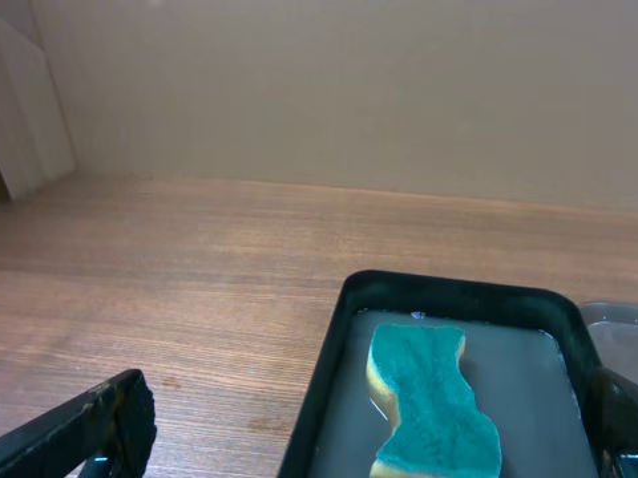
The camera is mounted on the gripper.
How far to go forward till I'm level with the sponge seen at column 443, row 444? Roughly 3.6 in
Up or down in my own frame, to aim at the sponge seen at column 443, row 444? Down
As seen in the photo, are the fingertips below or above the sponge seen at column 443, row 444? Above
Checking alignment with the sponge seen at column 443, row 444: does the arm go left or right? Right
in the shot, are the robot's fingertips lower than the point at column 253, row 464 No
